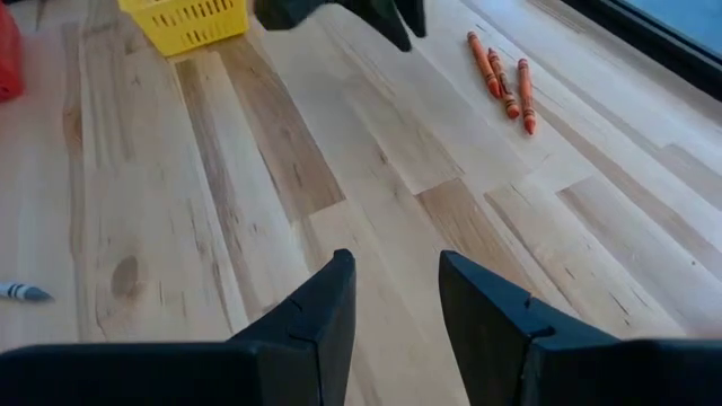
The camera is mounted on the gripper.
(1) Would `dist(the orange crayon seen at (487,72)) < dist(the grey crayon seen at (16,291))` evaluate to true, with dist measured from the camera?
[A] no [B] yes
Solution: A
(2) Once the picture is rotated 180 degrees, which would have the smaller top-origin y pixel value, the orange crayon seen at (487,72) or the grey crayon seen at (16,291)?
[A] the orange crayon [B] the grey crayon
Solution: B
(3) Which side edge, left or right, could the orange crayon seen at (487,72) reach with the shorter sideways trip?
[A] left [B] right
Solution: B
(4) Would the orange crayon seen at (487,72) mostly fit inside a crop of the image's right half?
[A] yes [B] no
Solution: A
(5) Would a depth camera at this viewpoint give the orange crayon seen at (487,72) a lesser depth reading than the grey crayon seen at (16,291)?
[A] no [B] yes
Solution: A
